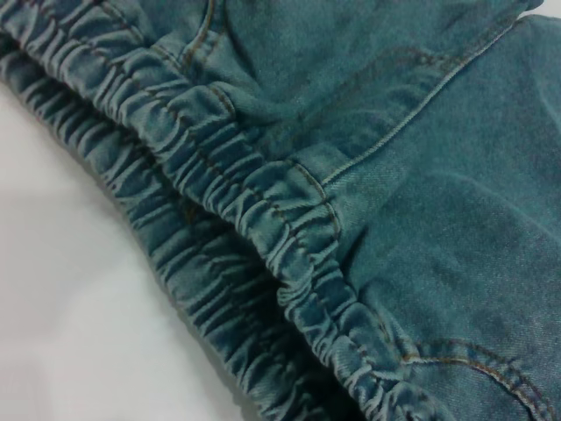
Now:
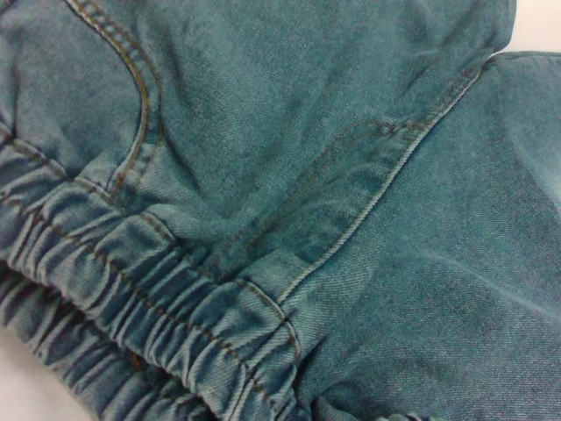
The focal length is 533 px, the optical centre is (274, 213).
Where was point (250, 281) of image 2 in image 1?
[298, 163]
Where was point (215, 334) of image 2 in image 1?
[265, 197]
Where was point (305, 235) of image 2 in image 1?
[347, 135]
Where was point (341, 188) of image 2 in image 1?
[381, 101]
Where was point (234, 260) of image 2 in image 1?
[281, 146]
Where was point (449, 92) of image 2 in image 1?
[484, 36]
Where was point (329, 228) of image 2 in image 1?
[369, 132]
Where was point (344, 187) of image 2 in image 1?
[384, 101]
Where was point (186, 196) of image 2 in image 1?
[245, 79]
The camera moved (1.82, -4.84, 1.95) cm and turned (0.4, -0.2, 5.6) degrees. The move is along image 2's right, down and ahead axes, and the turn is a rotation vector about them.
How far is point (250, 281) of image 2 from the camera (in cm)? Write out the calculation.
Same point in image 1: (298, 163)
Lens distortion: small
Corrected for the turn = (298, 163) rotated by (-0.4, 0.2, -5.6) degrees = (295, 165)
Shift in y = 165 − 281 = -116 px
Pixels from centre = 165 − 213 = -48 px
Depth = (focal length × move down − pixels from centre × move ahead) / shift = (533 × (-4.84) − (-48) × 1.95) / (-116) = (-2579.72 − (-93.6)) / (-116) = -2486.12 / (-116) = 21.4 cm
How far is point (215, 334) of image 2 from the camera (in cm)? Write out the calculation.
Same point in image 1: (265, 197)
Lens distortion: small
Corrected for the turn = (265, 197) rotated by (-0.4, 0.2, -5.6) degrees = (266, 202)
Shift in y = 202 − 334 = -132 px
Pixels from centre = 202 − 213 = -11 px
Depth = (focal length × move down − pixels from centre × move ahead) / shift = (533 × (-4.84) − (-11) × 1.95) / (-132) = (-2579.72 − (-21.45)) / (-132) = -2558.27 / (-132) = 19.4 cm
